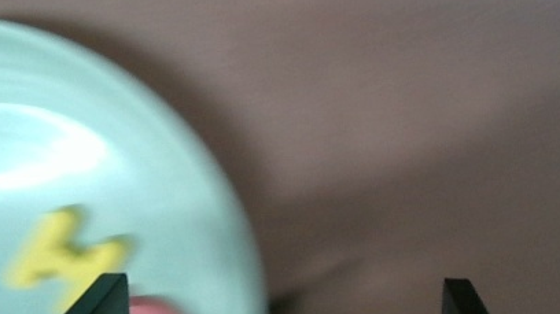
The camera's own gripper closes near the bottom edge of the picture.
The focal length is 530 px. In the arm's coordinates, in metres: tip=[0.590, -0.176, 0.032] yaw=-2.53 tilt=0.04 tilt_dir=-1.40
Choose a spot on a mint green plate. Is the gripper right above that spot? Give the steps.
Mint green plate: pixel (36, 172)
Spot straight below the gripper: (290, 265)
Offset right in the picture ≈ -0.091 m
Offset up in the picture ≈ 0.037 m
Picture right, in the arm's axes = (cos(yaw), sin(yaw)) = (cos(-2.53), sin(-2.53)) = (-0.819, -0.574)
Picture up, in the arm's axes = (-sin(yaw), cos(yaw)) = (0.574, -0.819)
Move = offset right × picture right + offset up × picture up = -0.091 × (-0.819, -0.574) + 0.037 × (0.574, -0.819) = (0.096, 0.022) m
Target = tip + move = (0.590, -0.176) + (0.096, 0.022) = (0.686, -0.154) m
Distance to move = √(0.096² + 0.022²) = 0.098 m
Lined up (within 0.02 m)? 0.098 ≥ 0.02, so no
